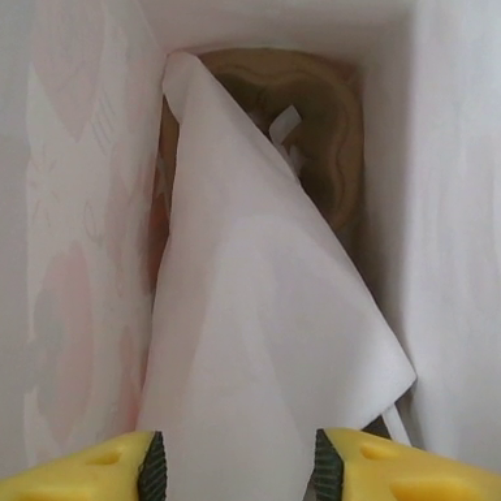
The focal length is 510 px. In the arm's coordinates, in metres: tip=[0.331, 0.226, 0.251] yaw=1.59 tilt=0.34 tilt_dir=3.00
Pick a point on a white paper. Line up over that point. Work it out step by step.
White paper: at (273, 345)
Spot straight below the gripper: (222, 326)
Gap right in the picture ≈ 0.020 m
Gap up in the picture ≈ -0.008 m
Picture right, in the arm's axes = (cos(yaw), sin(yaw)) = (cos(1.59), sin(1.59)) = (-0.019, 1.000)
Picture up, in the arm's axes = (-sin(yaw), cos(yaw)) = (-1.000, -0.019)
Move = gap right × picture right + gap up × picture up = 0.020 × (-0.019, 1.000) + (-0.008) × (-1.000, -0.019) = (0.008, 0.020) m
New position = tip + move = (0.331, 0.226) + (0.008, 0.020) = (0.339, 0.246) m
Distance to move = √(0.008² + 0.020²) = 0.022 m
Lined up before the move (within 0.02 m)? 0.022 ≥ 0.02, so no
